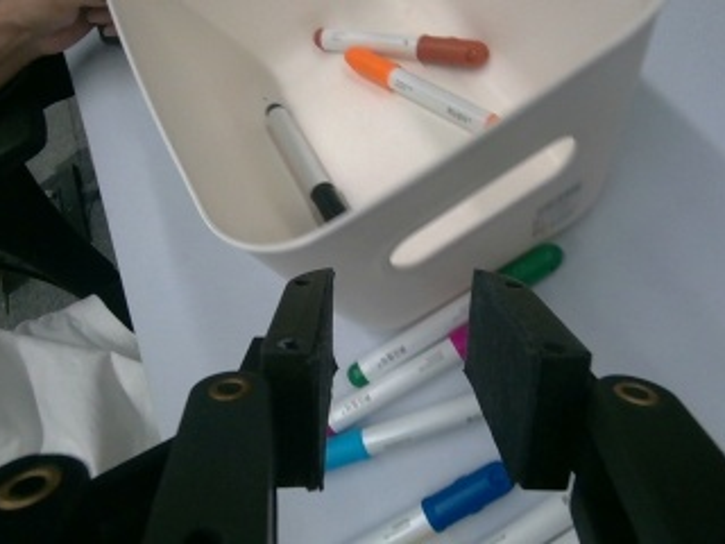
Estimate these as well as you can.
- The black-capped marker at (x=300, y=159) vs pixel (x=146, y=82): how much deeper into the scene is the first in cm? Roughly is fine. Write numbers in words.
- Twelve centimetres.
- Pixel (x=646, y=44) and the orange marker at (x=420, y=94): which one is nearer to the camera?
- Pixel (x=646, y=44).
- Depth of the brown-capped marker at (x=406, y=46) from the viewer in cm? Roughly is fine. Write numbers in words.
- Thirty-four centimetres.
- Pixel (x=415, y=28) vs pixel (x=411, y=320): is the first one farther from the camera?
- Yes.
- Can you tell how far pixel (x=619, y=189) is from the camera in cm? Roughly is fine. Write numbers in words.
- Twenty-eight centimetres.
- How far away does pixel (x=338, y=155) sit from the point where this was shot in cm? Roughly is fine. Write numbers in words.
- Thirty-four centimetres.
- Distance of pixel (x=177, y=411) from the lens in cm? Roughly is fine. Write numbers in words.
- Thirty-two centimetres.
